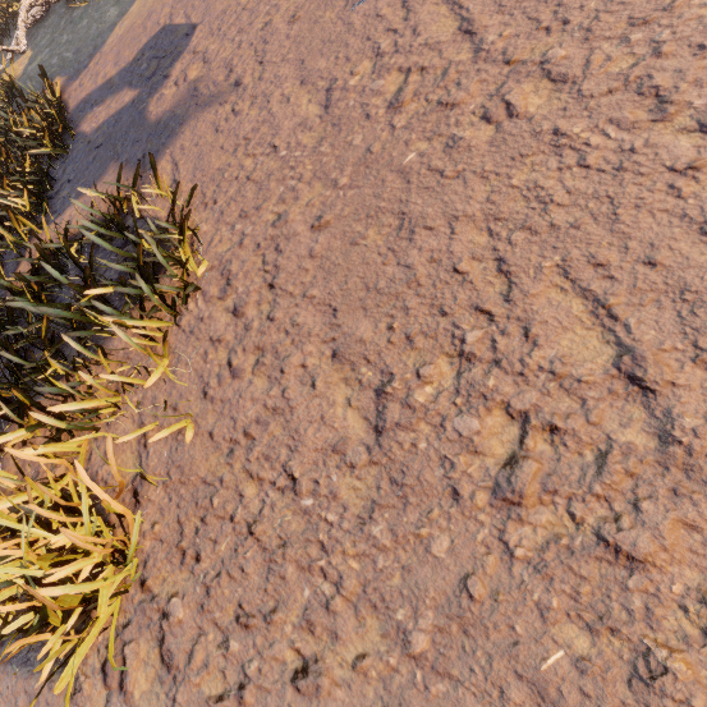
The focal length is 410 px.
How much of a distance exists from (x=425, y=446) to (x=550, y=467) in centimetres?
97

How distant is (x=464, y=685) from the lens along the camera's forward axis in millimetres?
2829

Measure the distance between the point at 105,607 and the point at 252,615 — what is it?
142 cm

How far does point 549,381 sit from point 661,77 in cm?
331

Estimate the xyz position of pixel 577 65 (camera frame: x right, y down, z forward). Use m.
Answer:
(2.41, -3.11, 4.67)

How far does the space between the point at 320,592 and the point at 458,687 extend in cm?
120

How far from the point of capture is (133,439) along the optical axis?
16.0 feet

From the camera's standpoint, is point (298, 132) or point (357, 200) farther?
point (298, 132)

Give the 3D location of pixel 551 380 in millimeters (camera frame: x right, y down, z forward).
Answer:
(1619, 228, 3464)

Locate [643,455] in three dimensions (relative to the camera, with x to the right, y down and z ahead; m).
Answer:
(2.06, 0.74, 3.03)

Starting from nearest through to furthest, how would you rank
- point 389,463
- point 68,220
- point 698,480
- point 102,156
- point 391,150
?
point 698,480
point 389,463
point 391,150
point 68,220
point 102,156

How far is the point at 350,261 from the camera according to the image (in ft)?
15.7

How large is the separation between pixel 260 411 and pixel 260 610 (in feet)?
6.12

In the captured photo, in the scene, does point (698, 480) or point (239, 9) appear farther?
point (239, 9)

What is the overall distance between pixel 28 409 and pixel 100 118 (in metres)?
7.68

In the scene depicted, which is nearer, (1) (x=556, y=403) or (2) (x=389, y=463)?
(1) (x=556, y=403)

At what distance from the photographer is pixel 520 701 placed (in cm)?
270

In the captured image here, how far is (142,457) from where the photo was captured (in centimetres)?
471

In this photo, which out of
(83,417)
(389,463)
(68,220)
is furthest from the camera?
(68,220)

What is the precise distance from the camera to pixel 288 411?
13.9 ft

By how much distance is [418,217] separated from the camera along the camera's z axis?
467cm

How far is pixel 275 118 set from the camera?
21.7ft

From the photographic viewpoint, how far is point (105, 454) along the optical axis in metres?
4.95
